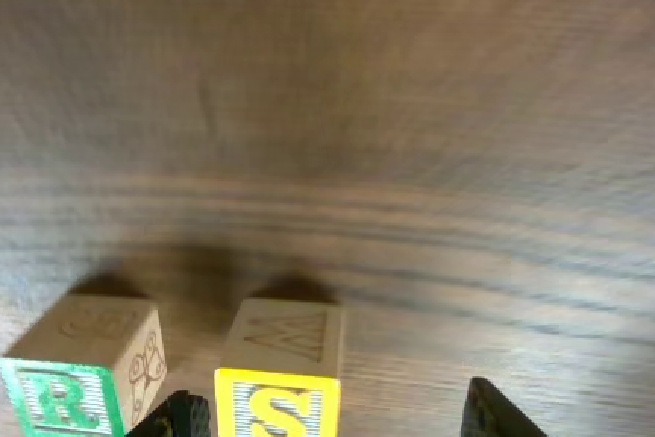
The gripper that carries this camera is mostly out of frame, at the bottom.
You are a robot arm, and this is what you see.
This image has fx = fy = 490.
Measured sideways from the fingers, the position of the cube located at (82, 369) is 6 centimeters left.
